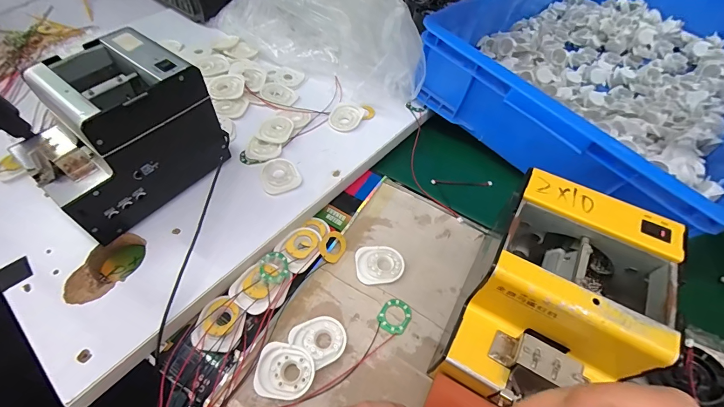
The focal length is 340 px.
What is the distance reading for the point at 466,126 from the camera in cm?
52.8

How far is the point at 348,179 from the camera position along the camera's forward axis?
47.4 cm

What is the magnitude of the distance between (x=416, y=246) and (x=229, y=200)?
0.802 feet

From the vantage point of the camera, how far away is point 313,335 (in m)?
0.365

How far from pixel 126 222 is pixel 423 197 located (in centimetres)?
37.2

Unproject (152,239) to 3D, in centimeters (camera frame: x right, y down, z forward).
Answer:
(-24.7, 4.3, 39.3)

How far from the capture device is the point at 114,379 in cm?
31.9

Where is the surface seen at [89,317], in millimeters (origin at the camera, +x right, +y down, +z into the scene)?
(-278, 116, 340)

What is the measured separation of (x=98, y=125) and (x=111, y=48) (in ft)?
0.418

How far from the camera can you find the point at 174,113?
35.8cm

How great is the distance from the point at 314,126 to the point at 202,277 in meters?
0.263

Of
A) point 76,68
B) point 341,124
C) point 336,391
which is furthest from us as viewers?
point 341,124

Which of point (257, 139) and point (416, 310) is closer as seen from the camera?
point (416, 310)

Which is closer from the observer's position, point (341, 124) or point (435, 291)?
point (435, 291)

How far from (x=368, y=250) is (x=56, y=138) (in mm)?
355

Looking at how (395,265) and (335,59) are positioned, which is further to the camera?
(335,59)

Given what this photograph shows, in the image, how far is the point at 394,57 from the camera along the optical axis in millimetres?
502

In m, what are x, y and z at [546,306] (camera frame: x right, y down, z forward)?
(0.133, 0.075, 0.258)

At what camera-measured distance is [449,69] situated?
1.791 feet

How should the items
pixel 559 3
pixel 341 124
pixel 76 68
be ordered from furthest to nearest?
pixel 559 3 → pixel 341 124 → pixel 76 68

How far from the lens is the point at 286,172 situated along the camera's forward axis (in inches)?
17.92

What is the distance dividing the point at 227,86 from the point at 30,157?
0.908 feet

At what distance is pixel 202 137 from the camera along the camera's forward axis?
0.404m
